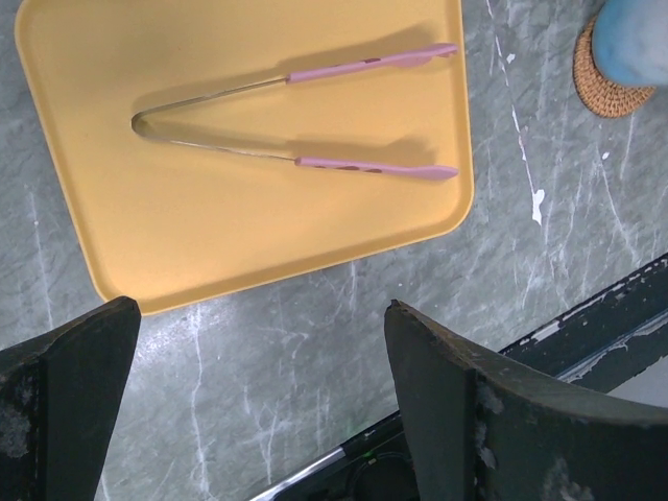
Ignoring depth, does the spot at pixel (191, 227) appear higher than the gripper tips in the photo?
Yes.
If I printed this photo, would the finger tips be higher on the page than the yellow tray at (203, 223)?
No.
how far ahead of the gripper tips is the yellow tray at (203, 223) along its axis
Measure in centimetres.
The along-axis distance from the fingertips to the yellow tray at (203, 223) works out to 14.7cm.
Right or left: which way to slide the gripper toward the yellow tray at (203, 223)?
Compared with the jaws, the yellow tray at (203, 223) is off to the left.
